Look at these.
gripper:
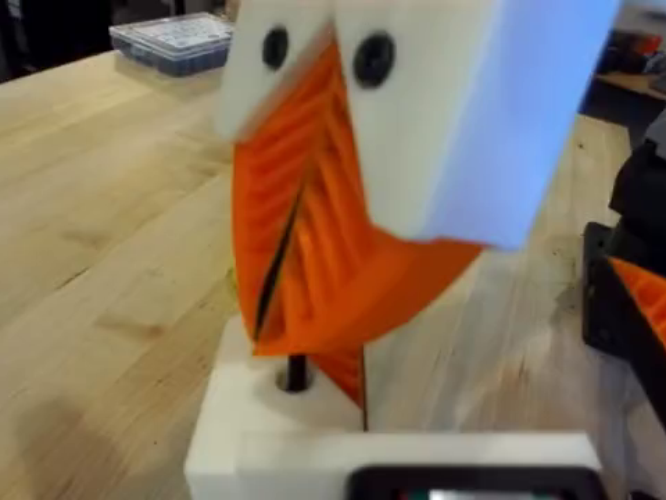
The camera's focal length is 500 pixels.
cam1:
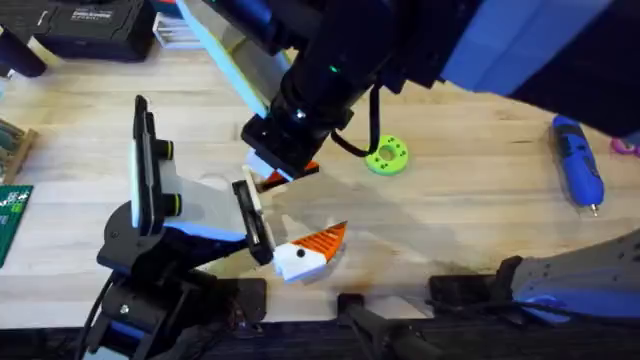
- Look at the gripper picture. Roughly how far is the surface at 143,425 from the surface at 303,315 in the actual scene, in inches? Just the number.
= 9.7
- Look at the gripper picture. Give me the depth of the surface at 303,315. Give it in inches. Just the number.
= 4.0
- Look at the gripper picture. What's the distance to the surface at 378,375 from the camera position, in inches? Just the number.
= 14.0
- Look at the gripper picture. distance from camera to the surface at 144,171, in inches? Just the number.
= 20.6
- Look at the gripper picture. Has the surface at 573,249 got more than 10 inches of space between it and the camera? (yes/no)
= yes
